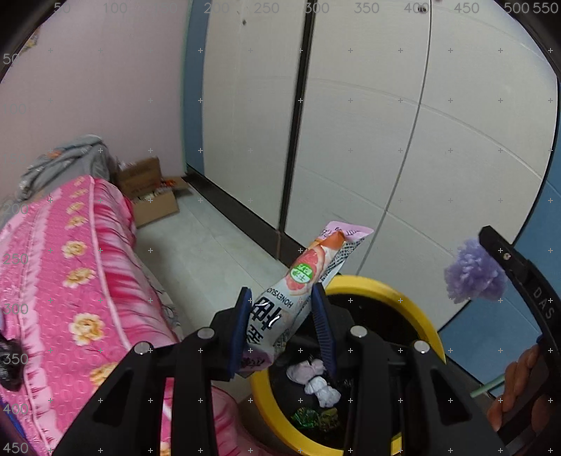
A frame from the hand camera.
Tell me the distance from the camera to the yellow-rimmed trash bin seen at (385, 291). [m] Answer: Roughly 0.300 m.
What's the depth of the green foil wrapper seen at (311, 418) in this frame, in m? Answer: Roughly 0.312 m.
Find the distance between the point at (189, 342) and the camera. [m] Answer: Roughly 0.068 m.
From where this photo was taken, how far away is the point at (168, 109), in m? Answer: Roughly 1.190 m.
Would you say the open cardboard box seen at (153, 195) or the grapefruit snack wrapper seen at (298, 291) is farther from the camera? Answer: The open cardboard box.
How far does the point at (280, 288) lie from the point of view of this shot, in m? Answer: Roughly 0.112 m.
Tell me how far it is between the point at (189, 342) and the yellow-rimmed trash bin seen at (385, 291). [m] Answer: Roughly 0.307 m.
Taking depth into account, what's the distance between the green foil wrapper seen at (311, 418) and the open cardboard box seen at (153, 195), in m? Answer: Roughly 1.404 m.
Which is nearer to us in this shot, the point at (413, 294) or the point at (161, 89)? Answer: The point at (413, 294).
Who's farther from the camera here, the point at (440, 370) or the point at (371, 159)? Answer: The point at (371, 159).
